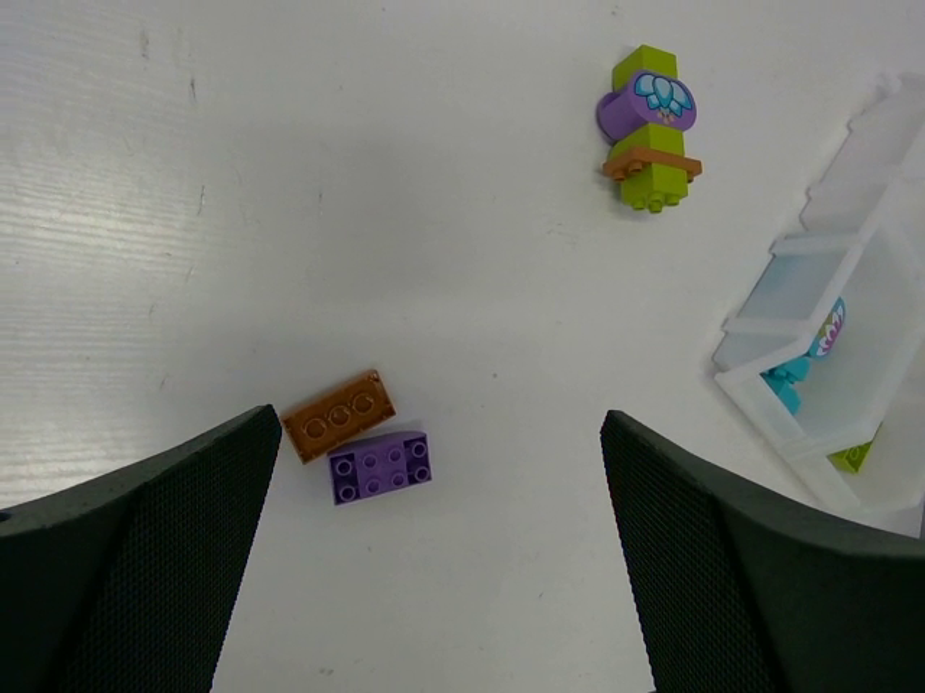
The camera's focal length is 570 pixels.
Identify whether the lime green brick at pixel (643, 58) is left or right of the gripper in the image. Right
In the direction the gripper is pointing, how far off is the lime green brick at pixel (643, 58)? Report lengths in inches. About 12.4 in
